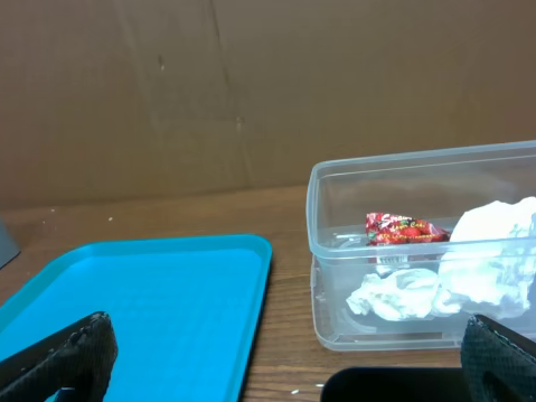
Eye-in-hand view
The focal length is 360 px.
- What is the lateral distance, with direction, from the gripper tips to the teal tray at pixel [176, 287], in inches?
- left: 5.1 in
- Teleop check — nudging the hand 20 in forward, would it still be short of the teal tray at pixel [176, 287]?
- no
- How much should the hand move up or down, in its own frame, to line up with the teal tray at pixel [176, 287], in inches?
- down: 7.7 in
